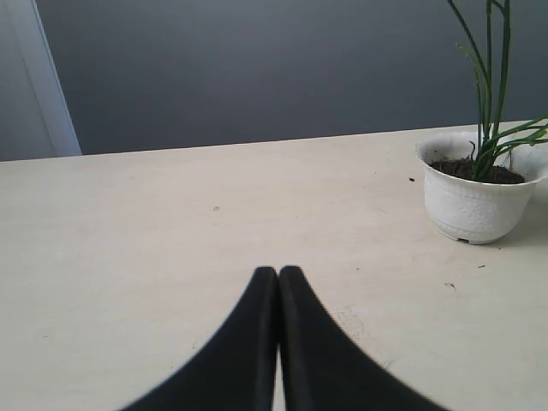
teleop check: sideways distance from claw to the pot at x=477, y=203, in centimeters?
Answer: right: 20.1 cm
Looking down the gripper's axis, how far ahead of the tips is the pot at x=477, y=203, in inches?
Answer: 11.3 in
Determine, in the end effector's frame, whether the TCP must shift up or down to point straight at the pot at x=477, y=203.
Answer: down
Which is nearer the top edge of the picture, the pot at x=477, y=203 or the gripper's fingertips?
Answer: the pot at x=477, y=203
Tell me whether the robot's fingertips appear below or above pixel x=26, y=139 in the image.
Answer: below
